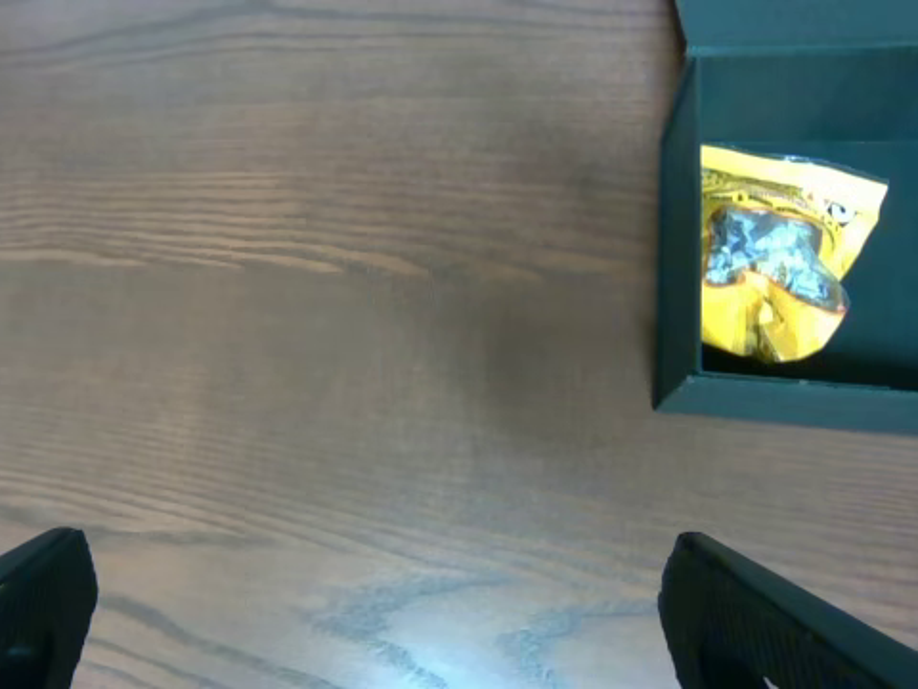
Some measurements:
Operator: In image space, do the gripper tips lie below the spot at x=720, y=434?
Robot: Yes.
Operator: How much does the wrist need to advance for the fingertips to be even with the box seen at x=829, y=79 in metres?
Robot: 0.287 m.
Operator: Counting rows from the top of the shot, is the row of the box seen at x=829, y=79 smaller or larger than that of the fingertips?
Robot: Smaller.
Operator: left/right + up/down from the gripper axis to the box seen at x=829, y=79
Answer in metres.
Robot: Right by 0.244 m; up by 0.055 m.
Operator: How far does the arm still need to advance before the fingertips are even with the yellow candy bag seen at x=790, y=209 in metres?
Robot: 0.255 m.
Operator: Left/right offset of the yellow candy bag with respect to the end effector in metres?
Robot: Right by 0.222 m.
